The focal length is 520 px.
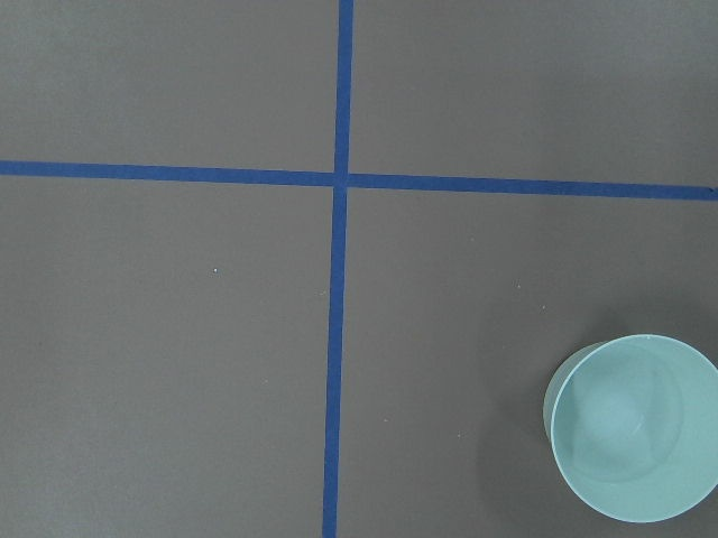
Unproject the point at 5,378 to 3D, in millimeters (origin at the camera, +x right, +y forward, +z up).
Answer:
(-253, 371, -77)

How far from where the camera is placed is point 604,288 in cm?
38.0

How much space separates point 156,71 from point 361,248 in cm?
19.3

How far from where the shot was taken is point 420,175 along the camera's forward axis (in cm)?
37.5

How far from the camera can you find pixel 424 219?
37.6 centimetres

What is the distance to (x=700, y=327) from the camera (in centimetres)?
38.2

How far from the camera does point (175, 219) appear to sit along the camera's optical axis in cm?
37.2

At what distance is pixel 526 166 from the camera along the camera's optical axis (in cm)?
37.7

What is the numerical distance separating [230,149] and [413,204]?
13.7 cm

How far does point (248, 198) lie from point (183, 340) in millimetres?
111

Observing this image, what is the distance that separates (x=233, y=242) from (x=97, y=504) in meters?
0.213

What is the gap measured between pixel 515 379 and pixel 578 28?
259 mm

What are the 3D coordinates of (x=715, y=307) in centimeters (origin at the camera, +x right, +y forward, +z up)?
(26.2, 38.2, -2.7)

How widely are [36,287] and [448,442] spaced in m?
0.316

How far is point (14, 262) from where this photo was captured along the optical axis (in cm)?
37.0

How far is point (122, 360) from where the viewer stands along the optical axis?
1.221 feet

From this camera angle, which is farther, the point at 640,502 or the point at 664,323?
the point at 664,323

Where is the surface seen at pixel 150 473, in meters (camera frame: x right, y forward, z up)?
(-0.149, 0.373, -0.145)

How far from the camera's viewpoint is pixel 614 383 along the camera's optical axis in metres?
0.379
